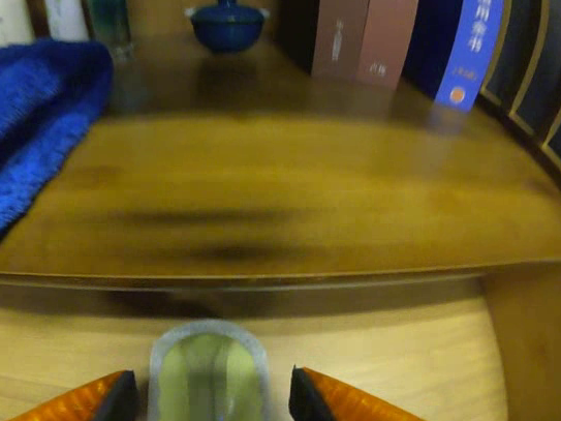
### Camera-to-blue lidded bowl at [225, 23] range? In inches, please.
9.1

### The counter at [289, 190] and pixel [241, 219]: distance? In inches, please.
1.1

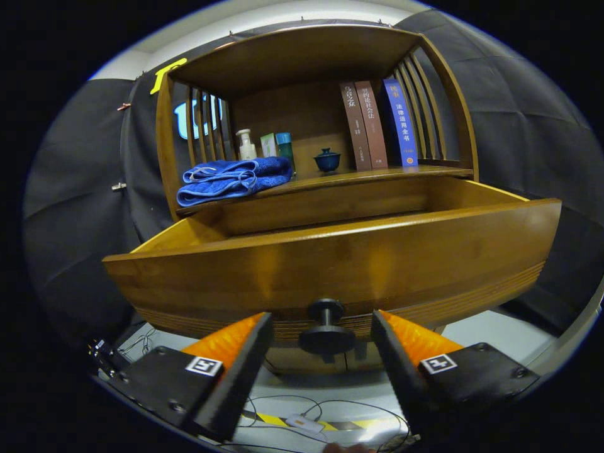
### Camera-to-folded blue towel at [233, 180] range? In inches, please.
11.9

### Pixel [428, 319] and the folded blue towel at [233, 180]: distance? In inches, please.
12.7

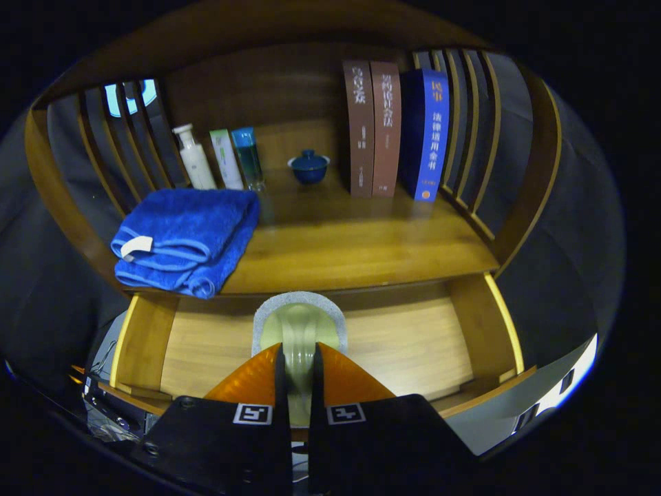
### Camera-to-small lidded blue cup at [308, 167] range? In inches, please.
14.0

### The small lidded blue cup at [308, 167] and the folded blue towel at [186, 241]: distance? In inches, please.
9.5

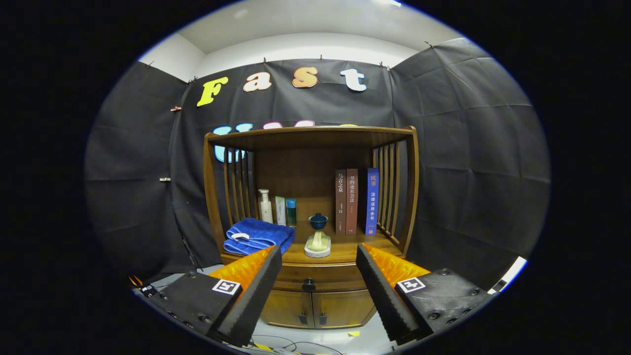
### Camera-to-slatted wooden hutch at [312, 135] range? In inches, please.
15.9

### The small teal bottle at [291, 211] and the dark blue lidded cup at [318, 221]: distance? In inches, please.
4.4

